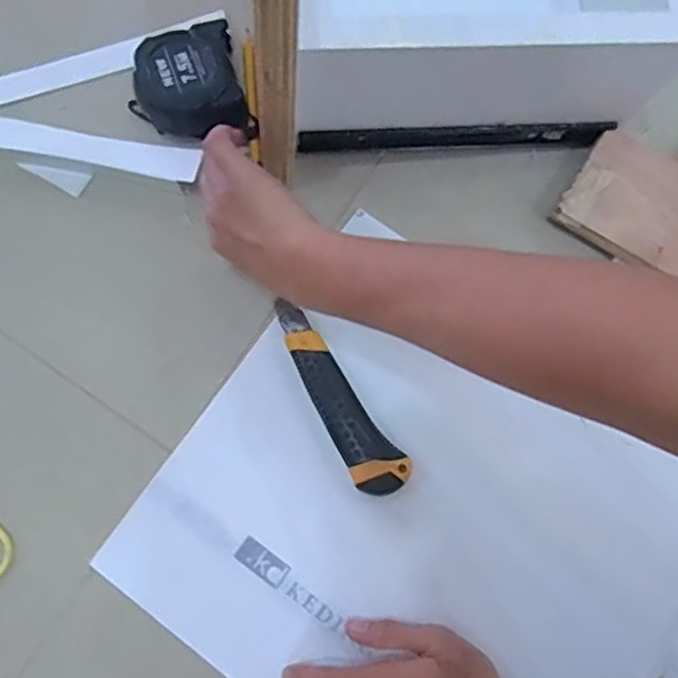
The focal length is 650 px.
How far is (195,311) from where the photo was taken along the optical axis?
50.7 centimetres

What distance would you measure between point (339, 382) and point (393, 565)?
0.136 m

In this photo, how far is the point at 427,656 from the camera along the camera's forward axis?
0.429 metres

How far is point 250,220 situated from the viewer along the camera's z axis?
16.02 inches

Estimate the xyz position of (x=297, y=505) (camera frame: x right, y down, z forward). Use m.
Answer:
(-0.030, 0.121, 0.479)

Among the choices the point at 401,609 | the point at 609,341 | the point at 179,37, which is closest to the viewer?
the point at 609,341

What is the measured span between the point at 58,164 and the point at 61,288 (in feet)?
0.335

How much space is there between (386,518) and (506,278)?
0.835ft

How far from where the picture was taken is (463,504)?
1.546ft

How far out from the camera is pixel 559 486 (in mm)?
466

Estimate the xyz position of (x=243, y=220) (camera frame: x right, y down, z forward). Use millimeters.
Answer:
(-60, -75, 411)

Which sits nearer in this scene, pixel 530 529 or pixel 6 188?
pixel 530 529

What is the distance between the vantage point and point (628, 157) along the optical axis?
0.487 meters

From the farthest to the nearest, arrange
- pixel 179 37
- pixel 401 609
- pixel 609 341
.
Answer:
1. pixel 179 37
2. pixel 401 609
3. pixel 609 341

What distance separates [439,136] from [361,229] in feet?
0.300

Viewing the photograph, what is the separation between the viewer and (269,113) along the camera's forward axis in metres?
0.404

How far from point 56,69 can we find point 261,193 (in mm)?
284

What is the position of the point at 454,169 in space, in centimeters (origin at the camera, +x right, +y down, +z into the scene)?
(9.3, -13.7, 52.7)

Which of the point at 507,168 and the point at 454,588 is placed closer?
the point at 454,588

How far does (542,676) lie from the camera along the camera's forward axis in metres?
0.456

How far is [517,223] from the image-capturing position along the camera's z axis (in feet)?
1.724

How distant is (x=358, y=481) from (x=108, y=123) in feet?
1.166
